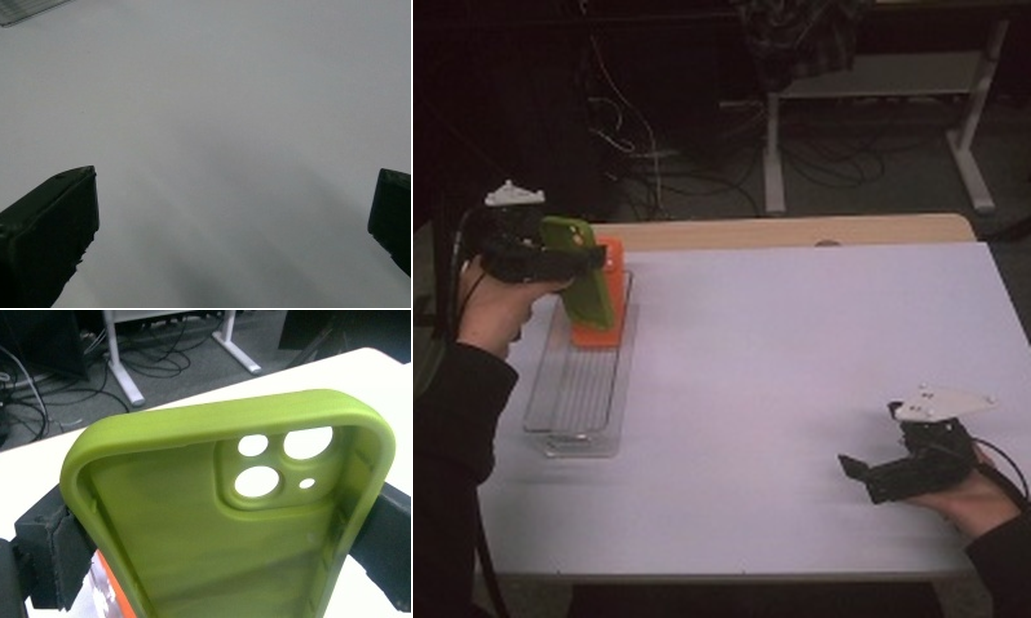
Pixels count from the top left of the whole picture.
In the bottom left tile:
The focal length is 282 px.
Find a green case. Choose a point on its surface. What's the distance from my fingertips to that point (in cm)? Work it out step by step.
Where the fingertips would meet: pixel (217, 481), depth ~ 11.4 cm
Green case: pixel (211, 521), depth ~ 8.3 cm
Forward = object depth - fingertip depth = 8.3 - 11.4 = -3.1 cm
Right of the fingertips ~ -0.4 cm
Down from the fingertips ~ 1.0 cm
Distance = sqrt(forward**2 + right**2 + down**2) = sqrt((-3.1)**2 + (-0.4)**2 + 1.0**2) = 3.3 cm
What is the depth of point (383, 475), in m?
0.066
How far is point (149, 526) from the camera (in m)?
0.083
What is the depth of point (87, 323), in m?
1.755
